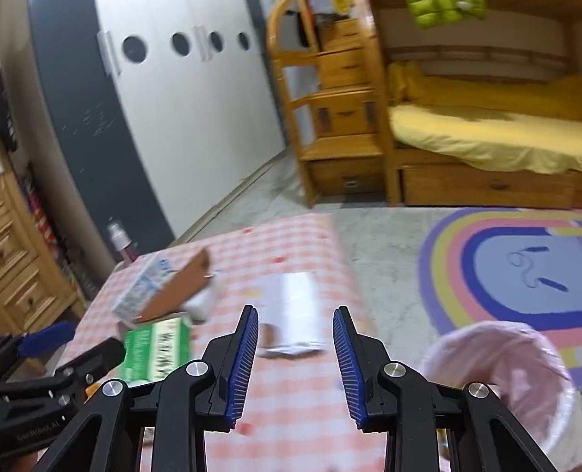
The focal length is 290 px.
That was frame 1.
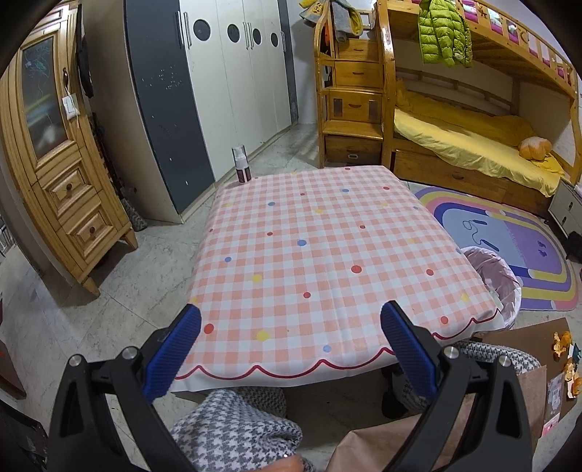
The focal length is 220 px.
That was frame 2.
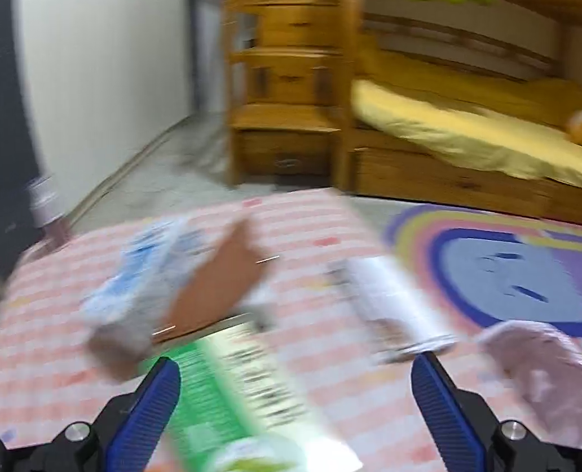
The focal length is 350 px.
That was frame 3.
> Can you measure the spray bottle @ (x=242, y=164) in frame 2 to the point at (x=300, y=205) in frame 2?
Roughly 19.2 cm.
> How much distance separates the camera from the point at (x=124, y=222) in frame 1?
116.0 cm.
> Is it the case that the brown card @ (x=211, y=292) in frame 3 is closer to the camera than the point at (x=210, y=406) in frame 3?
no
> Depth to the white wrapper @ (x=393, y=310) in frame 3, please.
Roughly 28.1 cm.
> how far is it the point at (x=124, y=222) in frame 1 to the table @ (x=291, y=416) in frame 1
Just about 124.3 cm.
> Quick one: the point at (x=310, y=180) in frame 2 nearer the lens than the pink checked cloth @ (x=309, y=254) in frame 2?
no
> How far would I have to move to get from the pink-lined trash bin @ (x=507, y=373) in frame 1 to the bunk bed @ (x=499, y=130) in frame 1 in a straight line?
They're about 110.5 cm apart.
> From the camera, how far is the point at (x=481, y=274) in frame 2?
Around 50.7 cm.
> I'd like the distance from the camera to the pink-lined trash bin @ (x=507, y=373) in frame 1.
35.1 cm from the camera.
